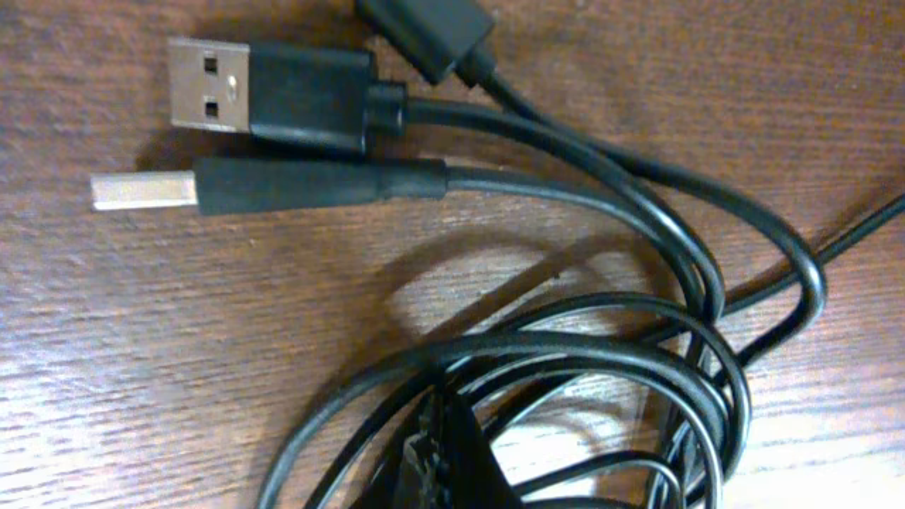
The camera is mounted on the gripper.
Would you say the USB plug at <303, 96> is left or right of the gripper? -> Left.
